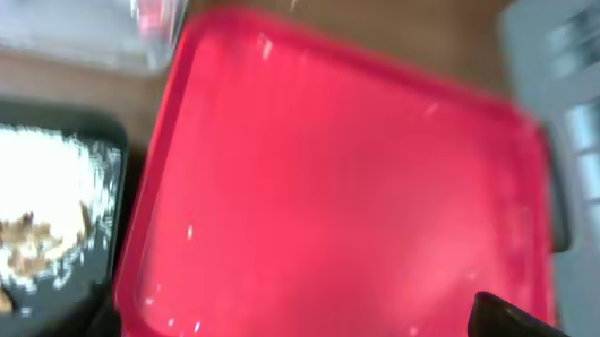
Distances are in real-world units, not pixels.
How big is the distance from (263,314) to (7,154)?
8.82 inches

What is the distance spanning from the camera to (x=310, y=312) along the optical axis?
30.4 cm

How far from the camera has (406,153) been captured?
1.227ft

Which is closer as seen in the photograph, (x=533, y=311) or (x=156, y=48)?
(x=156, y=48)

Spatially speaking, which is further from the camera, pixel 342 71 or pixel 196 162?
pixel 342 71

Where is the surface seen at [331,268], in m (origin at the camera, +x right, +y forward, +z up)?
(0.027, 0.319, -0.088)

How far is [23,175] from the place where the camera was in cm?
25.2

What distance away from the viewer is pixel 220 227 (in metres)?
0.297

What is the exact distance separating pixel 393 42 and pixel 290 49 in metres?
0.122

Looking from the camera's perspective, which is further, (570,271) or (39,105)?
(570,271)

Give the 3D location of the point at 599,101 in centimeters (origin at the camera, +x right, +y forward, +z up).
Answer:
(30.2, 37.4, 6.8)

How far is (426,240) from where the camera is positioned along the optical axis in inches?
14.01

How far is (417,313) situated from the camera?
1.095 ft

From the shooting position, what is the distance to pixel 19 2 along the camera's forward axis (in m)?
0.291

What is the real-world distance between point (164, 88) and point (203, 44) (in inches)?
2.18

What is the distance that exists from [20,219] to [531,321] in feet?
0.938

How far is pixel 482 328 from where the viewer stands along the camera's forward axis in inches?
3.45

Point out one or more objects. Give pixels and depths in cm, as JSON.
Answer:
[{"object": "food scraps", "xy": [9, 226], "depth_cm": 23.6}]
